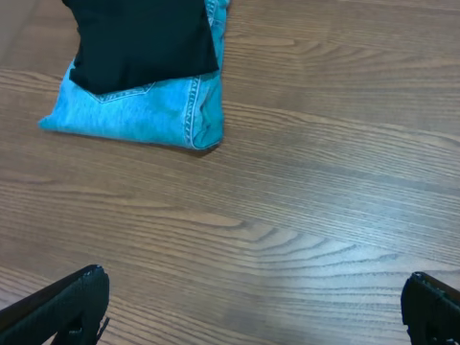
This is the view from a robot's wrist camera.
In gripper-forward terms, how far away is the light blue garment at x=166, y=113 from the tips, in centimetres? 32.4 centimeters
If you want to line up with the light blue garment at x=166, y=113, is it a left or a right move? left
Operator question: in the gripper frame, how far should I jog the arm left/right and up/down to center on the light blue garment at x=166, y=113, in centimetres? 11.9 centimeters left, 3.5 centimeters down
